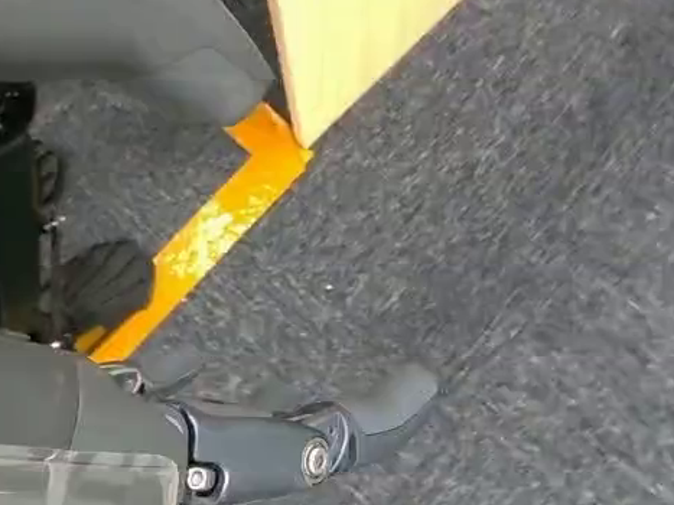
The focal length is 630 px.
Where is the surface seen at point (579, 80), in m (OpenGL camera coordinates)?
(0.303, 0.218, -0.810)

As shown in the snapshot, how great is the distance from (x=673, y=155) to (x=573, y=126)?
0.384 feet

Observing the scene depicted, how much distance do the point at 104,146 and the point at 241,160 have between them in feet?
0.602

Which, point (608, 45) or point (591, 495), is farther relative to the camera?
point (608, 45)

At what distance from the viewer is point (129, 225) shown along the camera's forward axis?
2.451 feet

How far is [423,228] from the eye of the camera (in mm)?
748

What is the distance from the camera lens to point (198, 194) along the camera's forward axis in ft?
2.490

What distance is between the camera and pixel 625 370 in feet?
2.306

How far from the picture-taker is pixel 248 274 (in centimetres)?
72.9

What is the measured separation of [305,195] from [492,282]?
238 mm

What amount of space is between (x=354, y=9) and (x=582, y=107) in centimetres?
33.8

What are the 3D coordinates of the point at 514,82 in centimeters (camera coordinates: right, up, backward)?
(22.2, 21.6, -80.8)

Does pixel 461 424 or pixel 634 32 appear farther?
pixel 634 32

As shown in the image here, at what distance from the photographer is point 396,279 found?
0.729m

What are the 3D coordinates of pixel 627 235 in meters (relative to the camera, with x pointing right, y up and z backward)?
(0.328, 0.020, -0.748)

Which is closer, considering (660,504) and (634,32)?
(660,504)

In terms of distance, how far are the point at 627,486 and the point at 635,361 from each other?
128 millimetres

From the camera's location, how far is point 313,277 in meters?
0.728

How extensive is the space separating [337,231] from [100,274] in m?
0.284

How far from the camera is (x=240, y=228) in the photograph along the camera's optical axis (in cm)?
74.6

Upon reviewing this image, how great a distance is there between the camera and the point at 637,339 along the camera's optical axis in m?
0.713
